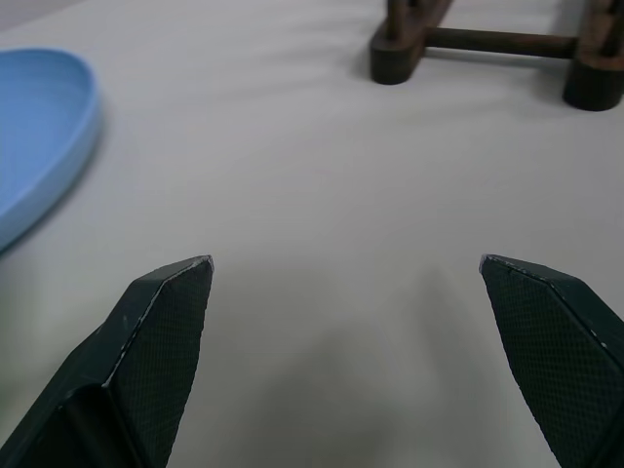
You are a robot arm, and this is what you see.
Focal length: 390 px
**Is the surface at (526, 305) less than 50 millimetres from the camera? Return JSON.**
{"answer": false}

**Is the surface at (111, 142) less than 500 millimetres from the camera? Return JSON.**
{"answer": true}

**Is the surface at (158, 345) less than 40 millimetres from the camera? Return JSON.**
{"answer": false}

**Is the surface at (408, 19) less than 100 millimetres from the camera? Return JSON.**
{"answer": false}

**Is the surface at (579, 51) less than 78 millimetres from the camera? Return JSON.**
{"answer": false}

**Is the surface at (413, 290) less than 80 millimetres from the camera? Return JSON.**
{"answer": false}

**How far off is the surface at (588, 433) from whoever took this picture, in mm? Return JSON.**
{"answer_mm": 63}

